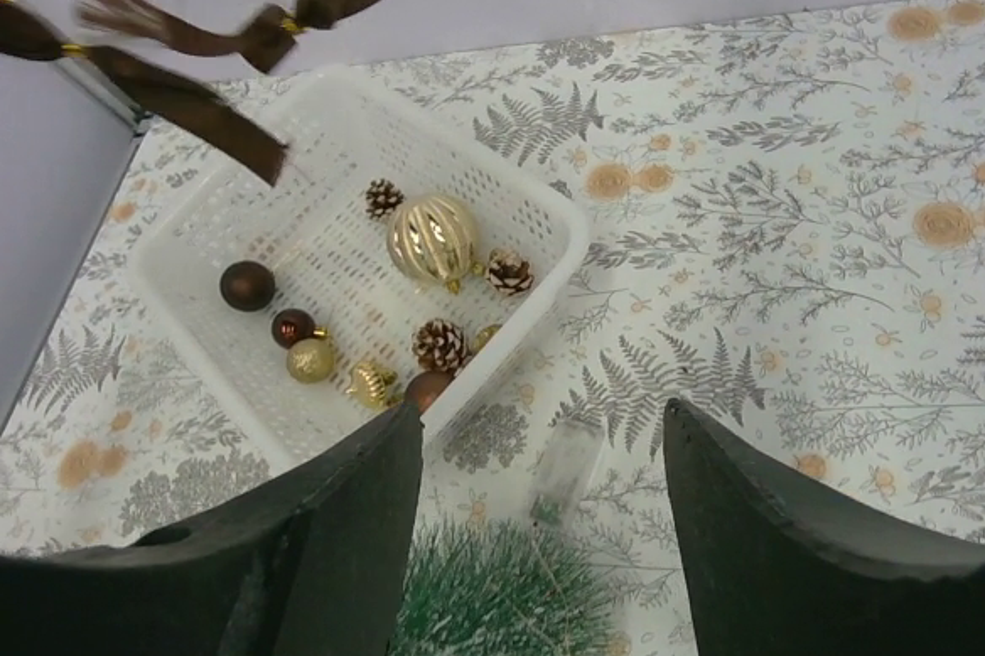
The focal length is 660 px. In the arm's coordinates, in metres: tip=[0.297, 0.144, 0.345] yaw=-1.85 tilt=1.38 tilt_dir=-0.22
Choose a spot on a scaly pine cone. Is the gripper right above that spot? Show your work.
Scaly pine cone: at (441, 344)
Going straight down, the gripper lands at: (702, 596)
Gap right in the image ~ -0.170 m
Gap up in the image ~ 0.182 m
Image right, in the arm's axes = (cos(yaw), sin(yaw)) = (cos(-1.85), sin(-1.85)) = (-0.276, -0.961)
Image up, in the arm's axes = (-sin(yaw), cos(yaw)) = (0.961, -0.276)
Move = gap right * image right + gap up * image up = -0.170 * (-0.276, -0.961) + 0.182 * (0.961, -0.276) = (0.222, 0.113) m
New position = tip + move = (0.297, 0.144) + (0.222, 0.113) = (0.519, 0.257) m
Length of the move = sqrt(0.222**2 + 0.113**2) = 0.249 m
Lined up (within 0.02 m)? 0.249 >= 0.02, so no
